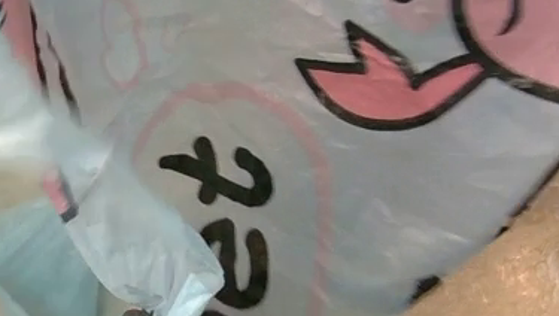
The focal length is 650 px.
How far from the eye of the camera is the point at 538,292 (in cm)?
20.8

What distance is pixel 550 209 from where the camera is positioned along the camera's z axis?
0.203m

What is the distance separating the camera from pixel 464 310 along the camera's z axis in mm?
217

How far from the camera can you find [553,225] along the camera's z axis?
20.3cm

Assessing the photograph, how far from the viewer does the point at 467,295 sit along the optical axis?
21.6cm
